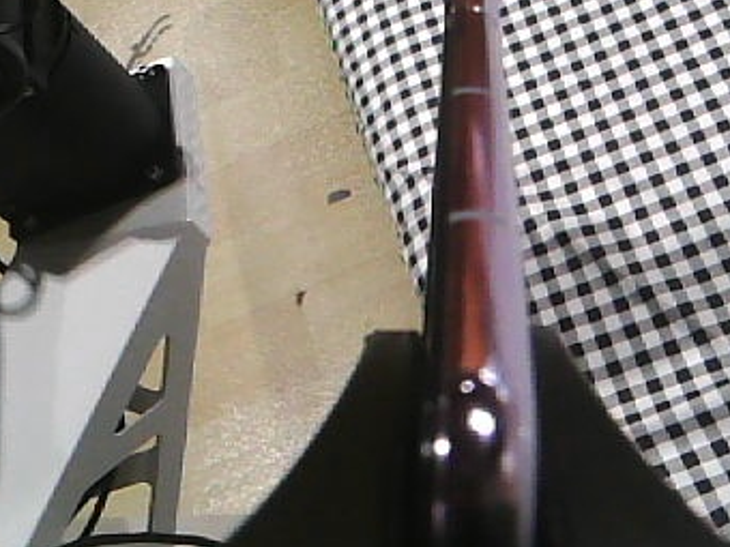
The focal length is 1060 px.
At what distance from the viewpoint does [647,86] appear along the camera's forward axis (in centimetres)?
78.1

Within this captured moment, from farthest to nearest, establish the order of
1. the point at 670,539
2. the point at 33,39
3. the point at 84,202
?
1. the point at 84,202
2. the point at 33,39
3. the point at 670,539

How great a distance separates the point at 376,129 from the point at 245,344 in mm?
580

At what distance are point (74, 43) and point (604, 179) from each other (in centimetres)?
40.1

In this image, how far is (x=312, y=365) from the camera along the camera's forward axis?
1.359 metres

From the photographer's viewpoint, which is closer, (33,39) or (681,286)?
(33,39)

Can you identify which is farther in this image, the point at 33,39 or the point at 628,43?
the point at 628,43

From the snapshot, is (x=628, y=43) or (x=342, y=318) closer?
(x=628, y=43)

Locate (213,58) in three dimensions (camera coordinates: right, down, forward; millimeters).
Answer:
(-231, -329, 1639)

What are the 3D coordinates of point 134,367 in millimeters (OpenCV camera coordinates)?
(-113, 46, 553)

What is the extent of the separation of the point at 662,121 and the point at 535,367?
0.700 metres

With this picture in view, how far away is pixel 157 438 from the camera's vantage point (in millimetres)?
596

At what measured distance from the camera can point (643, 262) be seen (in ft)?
2.382

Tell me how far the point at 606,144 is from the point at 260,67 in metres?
0.919

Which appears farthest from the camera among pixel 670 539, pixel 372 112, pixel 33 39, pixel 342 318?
pixel 342 318

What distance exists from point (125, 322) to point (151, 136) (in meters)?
0.096

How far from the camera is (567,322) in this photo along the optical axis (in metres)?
0.729

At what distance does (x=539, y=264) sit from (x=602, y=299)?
52 millimetres

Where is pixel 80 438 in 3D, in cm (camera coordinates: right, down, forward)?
(-13.2, 7.6, 53.0)

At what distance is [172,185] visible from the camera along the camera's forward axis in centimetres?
56.4

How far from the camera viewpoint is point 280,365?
4.497ft

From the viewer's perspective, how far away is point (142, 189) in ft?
1.844

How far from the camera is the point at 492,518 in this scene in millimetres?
88
